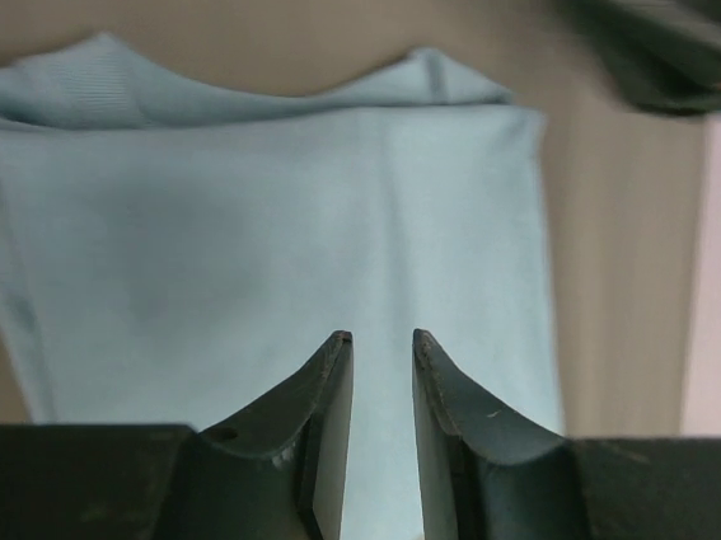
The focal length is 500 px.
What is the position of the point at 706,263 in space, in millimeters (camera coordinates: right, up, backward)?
(421, 8, -585)

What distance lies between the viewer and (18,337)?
14.3cm

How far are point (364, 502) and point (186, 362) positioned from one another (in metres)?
0.12

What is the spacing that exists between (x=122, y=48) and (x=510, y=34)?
0.21 m

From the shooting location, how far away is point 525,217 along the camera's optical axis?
298 millimetres

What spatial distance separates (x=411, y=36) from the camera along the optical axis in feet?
0.77

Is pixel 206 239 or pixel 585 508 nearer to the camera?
pixel 585 508

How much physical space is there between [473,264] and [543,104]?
0.416 ft

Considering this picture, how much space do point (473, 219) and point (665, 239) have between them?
13.00 inches

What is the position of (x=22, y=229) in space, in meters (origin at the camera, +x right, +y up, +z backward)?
(-0.094, 0.011, -0.140)

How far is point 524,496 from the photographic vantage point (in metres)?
0.04

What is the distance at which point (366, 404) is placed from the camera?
0.714ft

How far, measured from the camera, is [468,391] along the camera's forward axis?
0.311ft

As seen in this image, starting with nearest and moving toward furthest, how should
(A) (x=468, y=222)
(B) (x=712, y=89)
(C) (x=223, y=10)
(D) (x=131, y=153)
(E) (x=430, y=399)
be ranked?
(E) (x=430, y=399), (D) (x=131, y=153), (C) (x=223, y=10), (B) (x=712, y=89), (A) (x=468, y=222)

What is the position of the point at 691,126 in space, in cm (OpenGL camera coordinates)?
(33.2, 14.4, -48.4)

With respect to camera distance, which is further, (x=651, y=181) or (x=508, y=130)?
(x=651, y=181)

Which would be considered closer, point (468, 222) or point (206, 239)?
point (206, 239)

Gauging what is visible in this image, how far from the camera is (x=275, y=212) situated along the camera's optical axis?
17.5 centimetres

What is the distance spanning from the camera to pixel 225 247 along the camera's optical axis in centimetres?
16.6

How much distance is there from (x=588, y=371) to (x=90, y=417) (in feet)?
1.23

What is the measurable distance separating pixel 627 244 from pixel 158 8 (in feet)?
1.31

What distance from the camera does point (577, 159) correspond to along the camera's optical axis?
1.137ft

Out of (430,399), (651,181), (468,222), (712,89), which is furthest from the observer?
(651,181)
